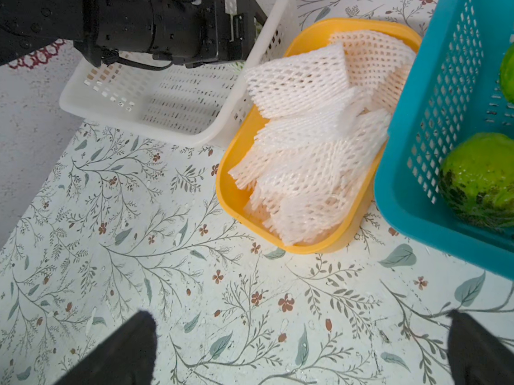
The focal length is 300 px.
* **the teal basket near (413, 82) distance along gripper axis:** 18 cm.
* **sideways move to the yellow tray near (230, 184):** Left: 8 cm.
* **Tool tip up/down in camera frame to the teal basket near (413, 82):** Up.
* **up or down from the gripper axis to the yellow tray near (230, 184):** Down.
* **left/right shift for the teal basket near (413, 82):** Right: 8 cm.
